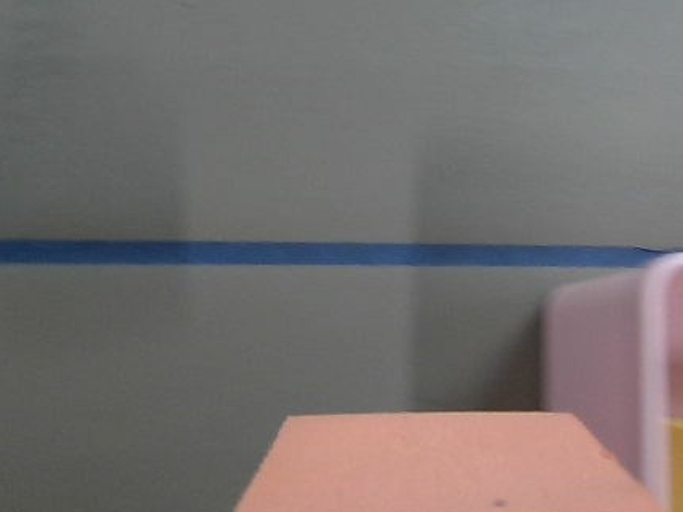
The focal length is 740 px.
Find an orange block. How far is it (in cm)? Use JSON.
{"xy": [444, 493], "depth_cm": 11.8}
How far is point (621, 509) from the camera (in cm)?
11.2
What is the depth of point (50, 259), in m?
0.298
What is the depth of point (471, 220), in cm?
33.7
